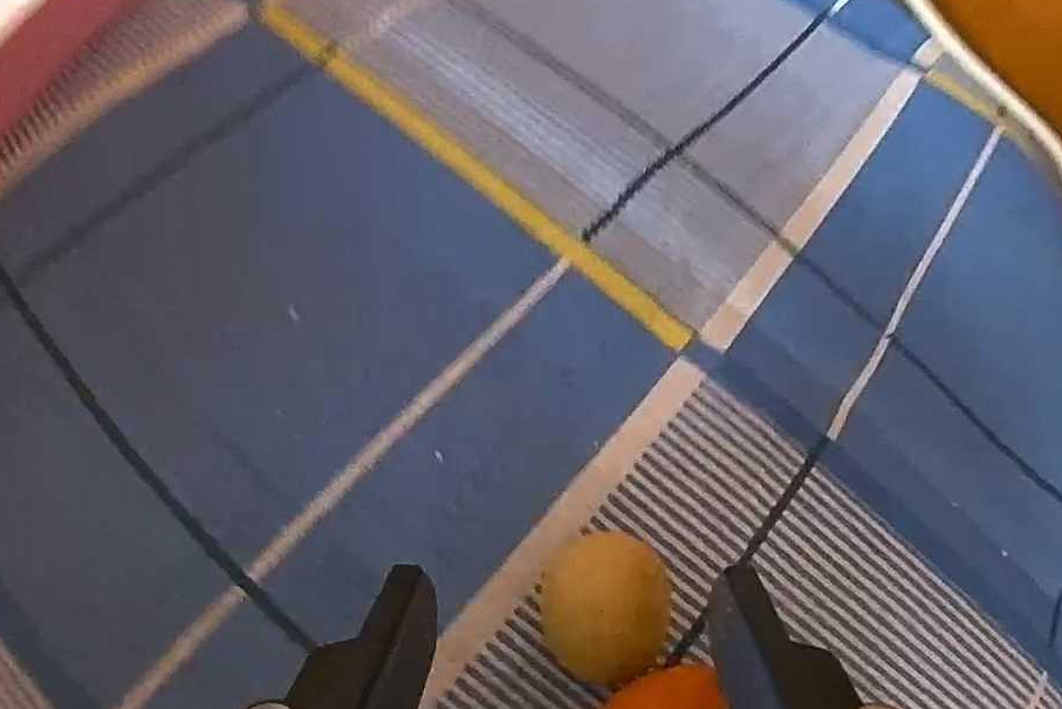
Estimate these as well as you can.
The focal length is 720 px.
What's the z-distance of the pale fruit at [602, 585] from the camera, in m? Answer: Maybe 0.129 m.
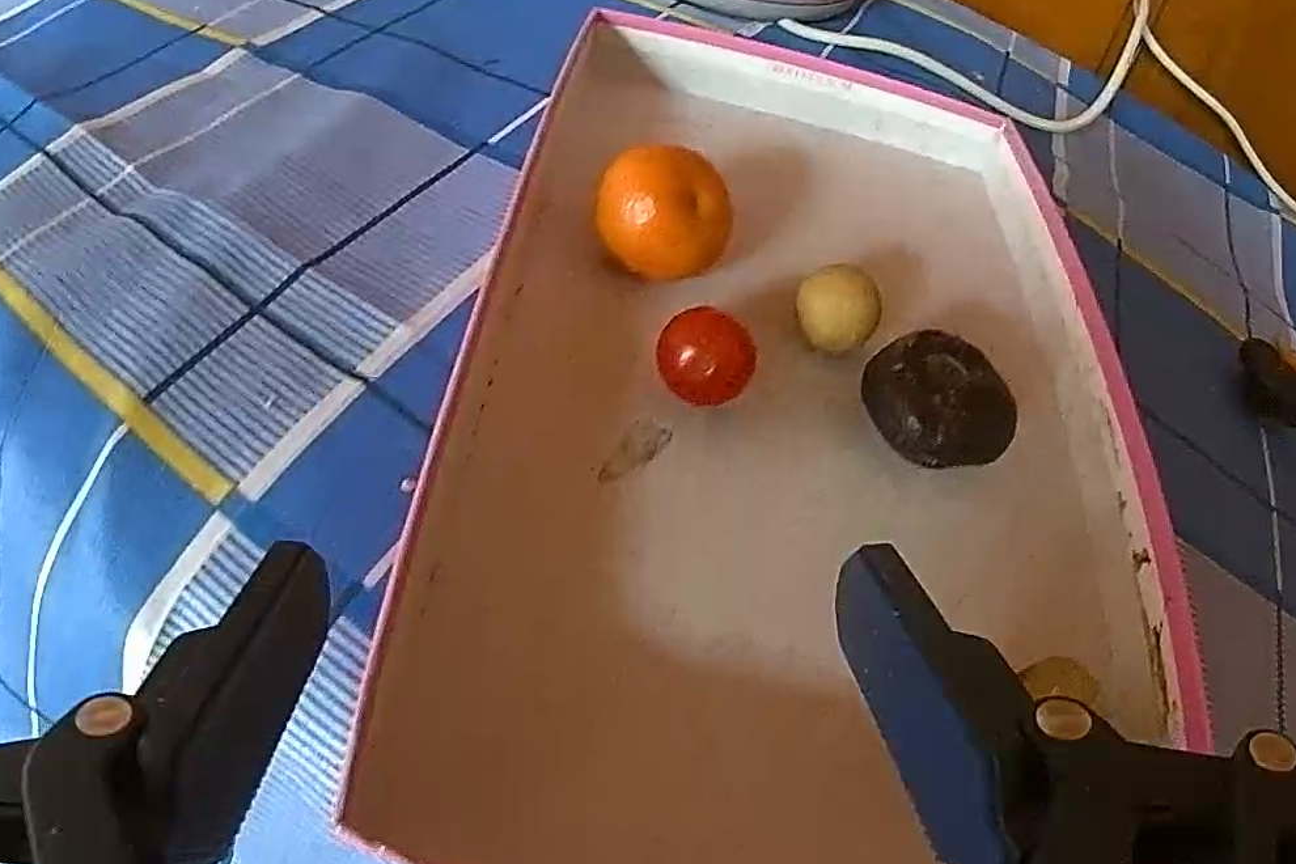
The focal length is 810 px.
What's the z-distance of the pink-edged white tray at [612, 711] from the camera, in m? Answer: Maybe 0.155 m.
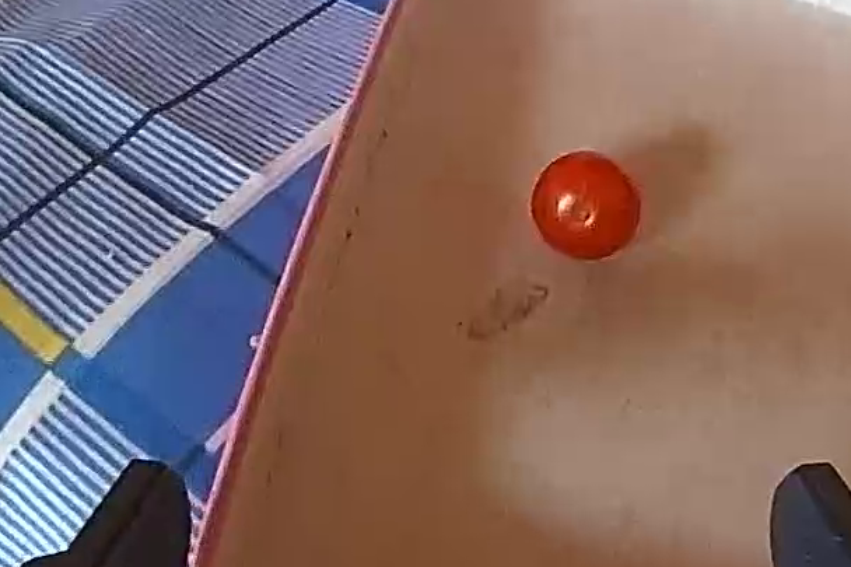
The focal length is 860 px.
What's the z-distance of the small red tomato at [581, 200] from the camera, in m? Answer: Maybe 0.195 m.
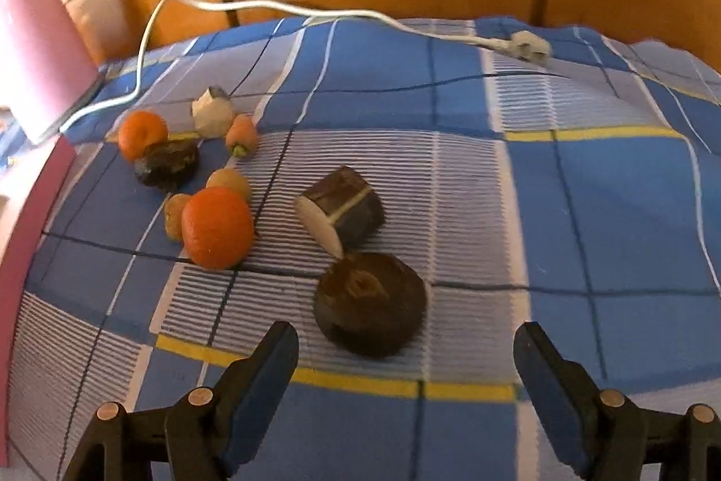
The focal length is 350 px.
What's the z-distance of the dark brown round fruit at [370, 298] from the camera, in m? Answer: Maybe 0.125 m.
